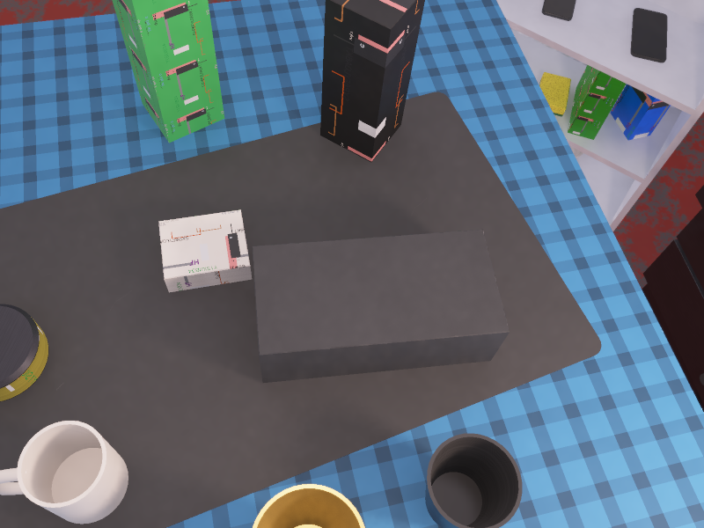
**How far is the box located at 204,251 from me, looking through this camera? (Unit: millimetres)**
662

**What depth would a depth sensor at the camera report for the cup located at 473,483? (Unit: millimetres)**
594

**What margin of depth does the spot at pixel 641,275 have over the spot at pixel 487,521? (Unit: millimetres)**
1229

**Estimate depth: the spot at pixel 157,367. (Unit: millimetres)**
631

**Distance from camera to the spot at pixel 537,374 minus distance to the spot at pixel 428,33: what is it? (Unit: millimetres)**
-227

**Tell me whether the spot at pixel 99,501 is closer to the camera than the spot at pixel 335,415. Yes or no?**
Yes.

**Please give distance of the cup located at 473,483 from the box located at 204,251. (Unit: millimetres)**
333

